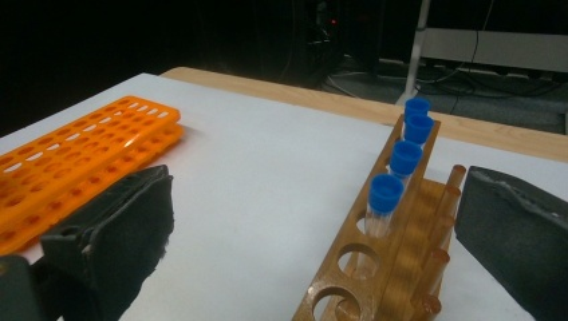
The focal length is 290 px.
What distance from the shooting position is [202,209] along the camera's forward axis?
31.6 centimetres

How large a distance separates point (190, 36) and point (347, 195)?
1.56m

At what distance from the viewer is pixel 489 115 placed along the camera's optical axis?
4.897ft

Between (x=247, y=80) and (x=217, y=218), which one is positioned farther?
(x=247, y=80)

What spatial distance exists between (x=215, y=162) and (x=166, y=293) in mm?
174

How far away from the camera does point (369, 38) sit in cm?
168.0

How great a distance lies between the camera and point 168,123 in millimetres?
384

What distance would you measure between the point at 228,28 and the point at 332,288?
5.501 ft

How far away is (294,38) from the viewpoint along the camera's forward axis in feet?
4.99

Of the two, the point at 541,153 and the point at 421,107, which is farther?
the point at 541,153

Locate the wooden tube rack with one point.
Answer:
(374, 266)

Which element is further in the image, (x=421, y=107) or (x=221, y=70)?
(x=221, y=70)

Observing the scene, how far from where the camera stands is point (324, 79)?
78.37 inches

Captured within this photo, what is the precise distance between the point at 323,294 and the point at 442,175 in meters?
0.24

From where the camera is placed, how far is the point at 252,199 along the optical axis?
0.32 m

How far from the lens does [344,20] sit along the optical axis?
198.5cm

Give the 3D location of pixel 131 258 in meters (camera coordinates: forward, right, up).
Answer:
(0.067, -0.035, -0.023)

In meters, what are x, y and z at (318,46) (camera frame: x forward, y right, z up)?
(1.808, 0.216, 0.710)
